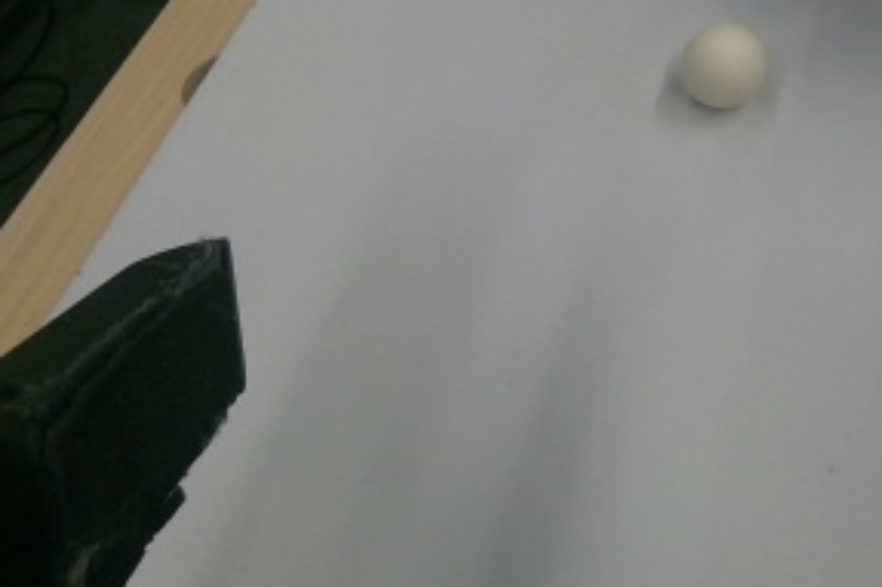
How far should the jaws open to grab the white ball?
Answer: Maybe 3.9 centimetres.
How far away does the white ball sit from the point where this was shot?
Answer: Maybe 30.7 centimetres.
